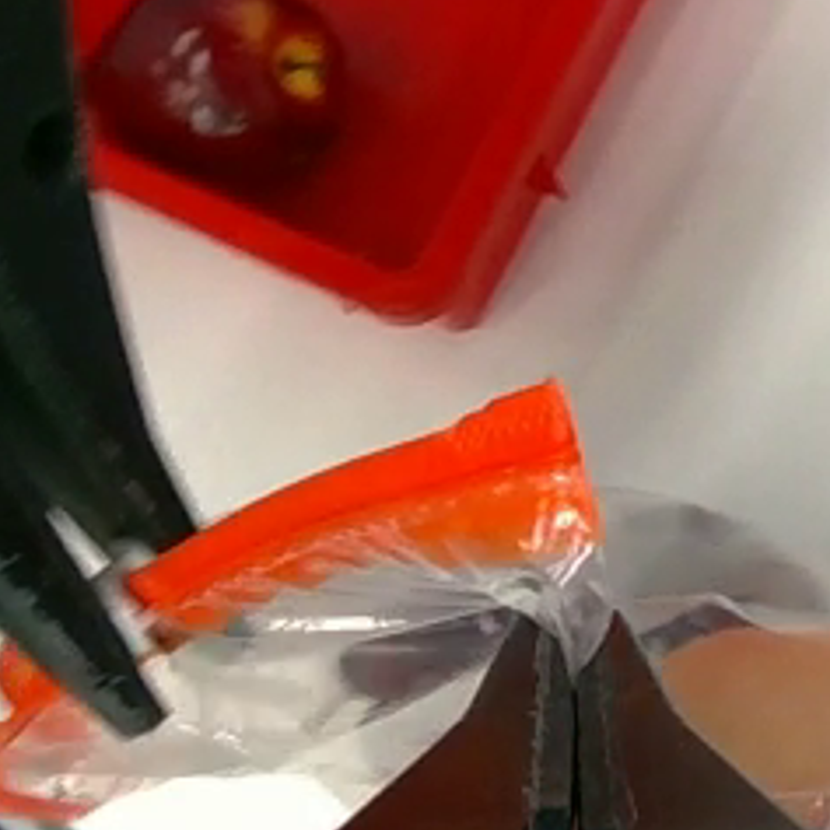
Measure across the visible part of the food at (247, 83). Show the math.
Physical size ≈ 8.0 cm
Edges: (109, 37), (341, 115)
Apparent size = √((341 − 109)² + (115 − 37)²) = 245 px
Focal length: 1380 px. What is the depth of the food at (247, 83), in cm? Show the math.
Distance = focal length × physical size ÷ apparent size = 1380 × 8.0 ÷ 245 = 45.1 cm
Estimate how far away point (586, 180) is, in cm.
48.8
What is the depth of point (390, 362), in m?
0.489
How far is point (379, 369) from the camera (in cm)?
48.9
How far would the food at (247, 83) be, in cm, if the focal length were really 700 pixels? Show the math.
Distance = focal length × physical size ÷ apparent size = 700 × 8.0 ÷ 245 = 22.9 cm
